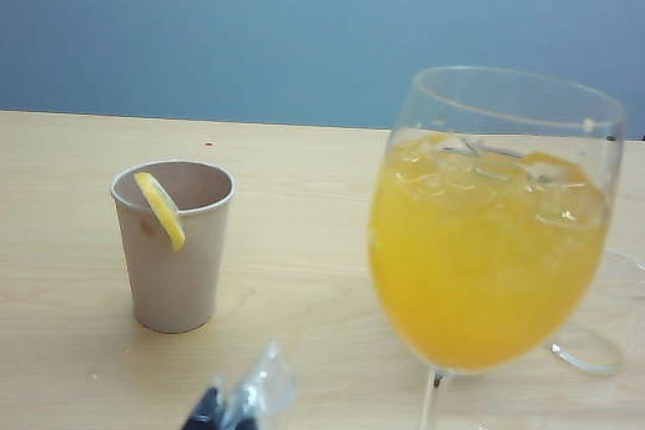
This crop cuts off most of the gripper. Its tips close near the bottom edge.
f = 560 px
Counting only the direction the gripper points, the lemon slice is ahead of the jaw tips by 182mm.
The arm's lateral step to align the jaws with the lemon slice is 52mm to the left.
